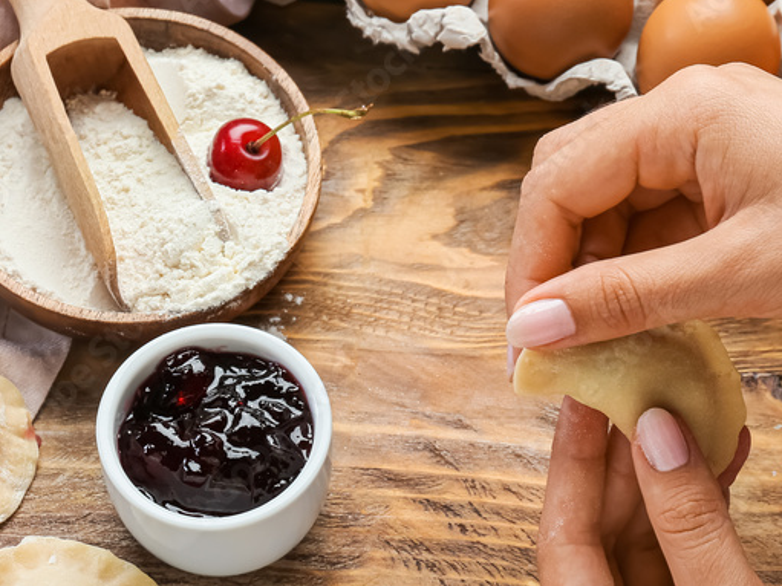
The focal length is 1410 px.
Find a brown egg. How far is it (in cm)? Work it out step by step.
Position in the image: (706, 32)
Edge pixels: (635, 54), (772, 17)
Size in pixels = √((772 - 635)² + (54 - 17)²) = 142 px
Real size ≈ 4.6 cm
Distance from the camera = focal length · real size / size in pixels = 1410 · 4.6 / 142 = 45.7 cm
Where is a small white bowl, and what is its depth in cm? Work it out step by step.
Position in the image: (216, 531)
Edge pixels: (188, 326), (237, 571)
Size in pixels = √((237 - 188)² + (571 - 326)²) = 250 px
Real size ≈ 7.0 cm
Distance from the camera = focal length · real size / size in pixels = 1410 · 7.0 / 250 = 39.5 cm
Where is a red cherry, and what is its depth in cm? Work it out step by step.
Position in the image: (254, 150)
Edge pixels: (210, 172), (366, 106)
Size in pixels = √((366 - 210)² + (172 - 106)²) = 169 px
Real size ≈ 5.4 cm
Distance from the camera = focal length · real size / size in pixels = 1410 · 5.4 / 169 = 45.1 cm
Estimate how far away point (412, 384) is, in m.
0.453
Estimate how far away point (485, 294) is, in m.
0.467
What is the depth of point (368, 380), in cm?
45.4
